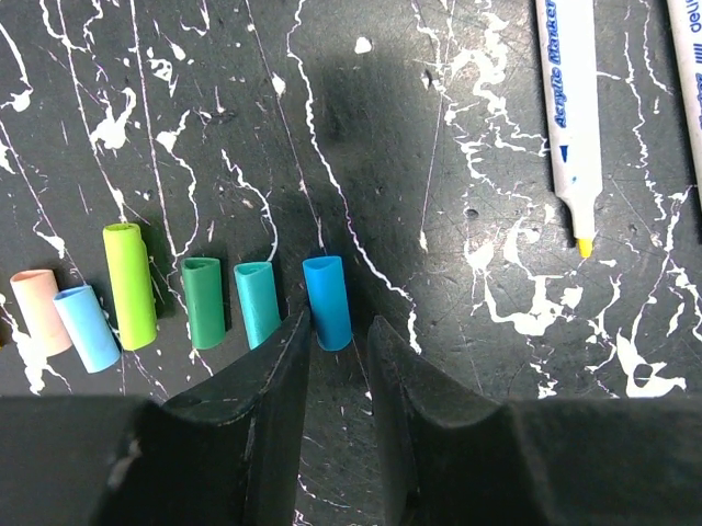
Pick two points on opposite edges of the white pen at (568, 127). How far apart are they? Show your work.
Physical span ≈ 1.3 cm
Edges: (549, 129), (598, 126)
Span in pixels = √((598 − 549)² + (129 − 126)²) = 49 px
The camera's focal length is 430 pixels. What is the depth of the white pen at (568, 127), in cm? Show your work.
Distance from the camera = focal length × physical span ÷ span in pixels = 430 × 1.3 ÷ 49 = 11.4 cm
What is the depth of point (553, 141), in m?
0.122
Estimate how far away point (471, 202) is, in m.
0.134
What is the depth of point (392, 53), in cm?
12.1
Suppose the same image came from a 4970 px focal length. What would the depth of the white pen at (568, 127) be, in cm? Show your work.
Distance from the camera = focal length × physical span ÷ span in pixels = 4970 × 1.3 ÷ 49 = 131.9 cm
